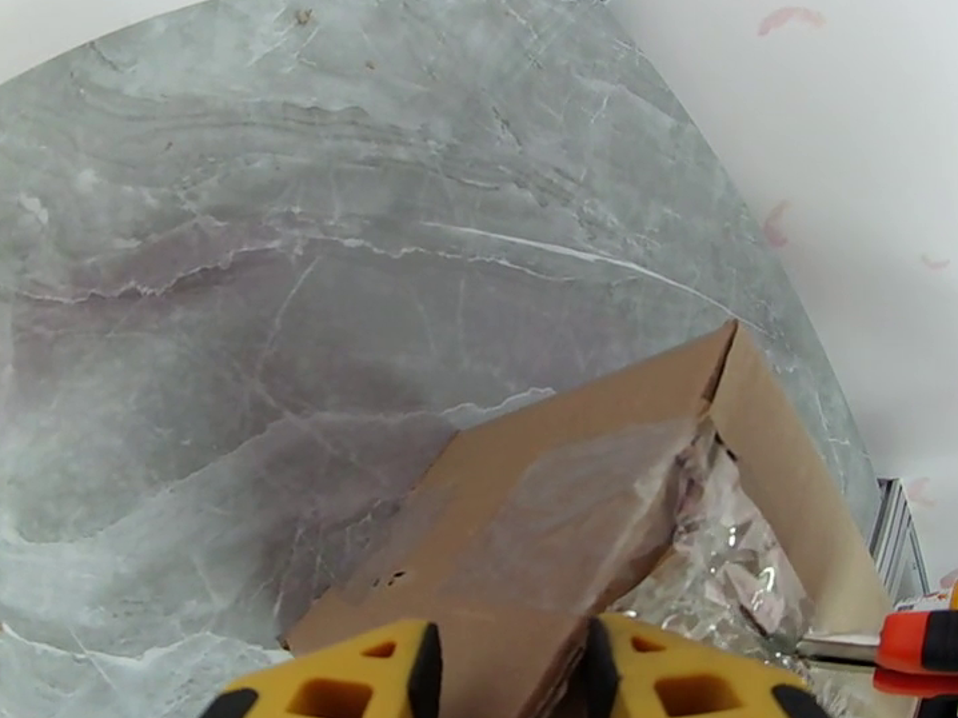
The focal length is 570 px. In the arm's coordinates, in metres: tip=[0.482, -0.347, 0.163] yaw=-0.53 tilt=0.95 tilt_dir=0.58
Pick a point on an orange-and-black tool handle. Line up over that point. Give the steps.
Orange-and-black tool handle: pixel (931, 642)
Going straight down, the gripper lands at: (343, 586)
Error right in the picture: about 0.059 m
Error up in the picture: about -0.011 m
Picture right, in the arm's axes = (cos(yaw), sin(yaw)) = (cos(-0.53), sin(-0.53)) = (0.863, -0.506)
Picture up, in the arm's axes = (-sin(yaw), cos(yaw)) = (0.506, 0.863)
Move = error right * picture right + error up * picture up = 0.059 * (0.863, -0.506) + (-0.011) * (0.506, 0.863) = (0.045, -0.039) m
New position = tip + move = (0.482, -0.347) + (0.045, -0.039) = (0.527, -0.386) m
Distance to move = sqrt(0.045^2 + (-0.039)^2) = 0.060 m
Lined up already (within 0.02 m)? 0.060 >= 0.02, so no
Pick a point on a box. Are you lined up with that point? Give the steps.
Box: pixel (546, 507)
Going straight down, the gripper lands at: (343, 586)
Error right in the picture: about 0.029 m
Error up in the picture: about 0.027 m
Picture right, in the arm's axes = (cos(yaw), sin(yaw)) = (cos(-0.53), sin(-0.53)) = (0.863, -0.506)
Picture up, in the arm's axes = (-sin(yaw), cos(yaw)) = (0.506, 0.863)
Move = error right * picture right + error up * picture up = 0.029 * (0.863, -0.506) + 0.027 * (0.506, 0.863) = (0.039, 0.009) m
New position = tip + move = (0.482, -0.347) + (0.039, 0.009) = (0.521, -0.338) m
Distance to move = sqrt(0.039^2 + 0.009^2) = 0.040 m
Lined up (within 0.02 m)? 0.040 >= 0.02, so no
